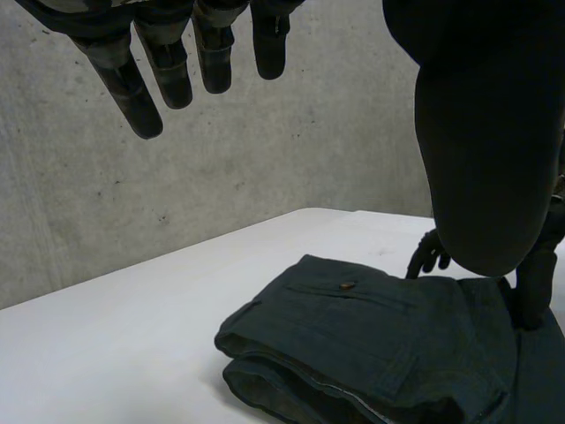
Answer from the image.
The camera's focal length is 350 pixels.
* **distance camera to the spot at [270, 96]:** 0.9 metres
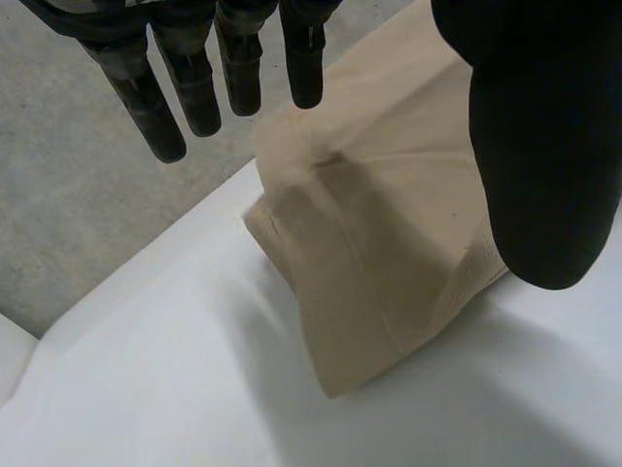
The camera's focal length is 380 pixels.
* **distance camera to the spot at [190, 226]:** 0.5 metres
